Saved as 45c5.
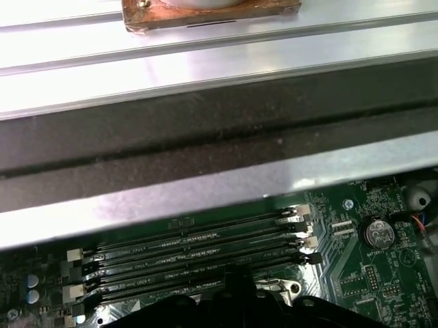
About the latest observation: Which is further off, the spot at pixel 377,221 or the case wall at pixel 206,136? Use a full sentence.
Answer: Seen from the camera, of the spot at pixel 377,221 and the case wall at pixel 206,136 the further one is the spot at pixel 377,221.
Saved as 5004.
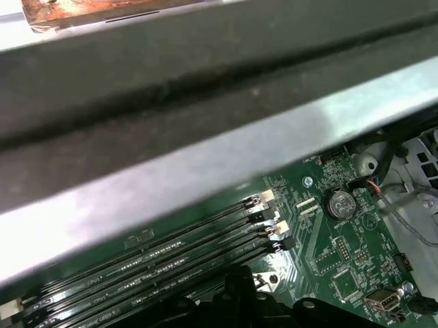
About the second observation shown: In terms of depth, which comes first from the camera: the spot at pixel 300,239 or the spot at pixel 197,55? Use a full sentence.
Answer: For the spot at pixel 300,239 versus the spot at pixel 197,55, closer to the camera is the spot at pixel 197,55.
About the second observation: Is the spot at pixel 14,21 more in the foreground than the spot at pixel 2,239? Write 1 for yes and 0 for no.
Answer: 0
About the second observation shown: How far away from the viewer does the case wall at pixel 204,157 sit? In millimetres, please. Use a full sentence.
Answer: The z-distance from the camera to the case wall at pixel 204,157 is 26 mm.
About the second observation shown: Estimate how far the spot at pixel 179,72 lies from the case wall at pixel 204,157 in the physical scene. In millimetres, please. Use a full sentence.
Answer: The spot at pixel 179,72 lies at a distance from the case wall at pixel 204,157 of about 9 mm.
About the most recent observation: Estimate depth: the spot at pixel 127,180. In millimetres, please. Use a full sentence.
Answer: The estimated depth of the spot at pixel 127,180 from the camera is 24 mm.
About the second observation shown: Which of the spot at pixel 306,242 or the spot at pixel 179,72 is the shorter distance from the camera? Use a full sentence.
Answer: Of the spot at pixel 306,242 and the spot at pixel 179,72, the one in front from the camera's view is the spot at pixel 179,72.
